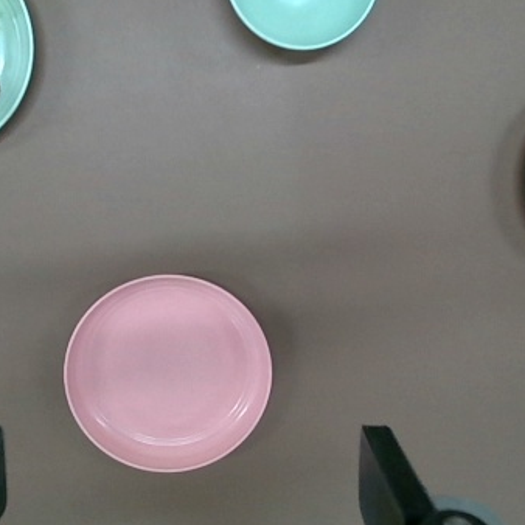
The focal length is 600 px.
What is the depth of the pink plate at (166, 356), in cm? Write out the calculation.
True span ≈ 19.7 cm
Edges: (64, 373), (271, 373)
Apparent span = 271 − 64 = 207 px
Distance = focal length × true span ÷ apparent span = 600 × 19.7 ÷ 207 = 57.1 cm
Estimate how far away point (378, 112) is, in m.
0.577
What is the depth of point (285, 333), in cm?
60.0
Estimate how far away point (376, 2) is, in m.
0.565
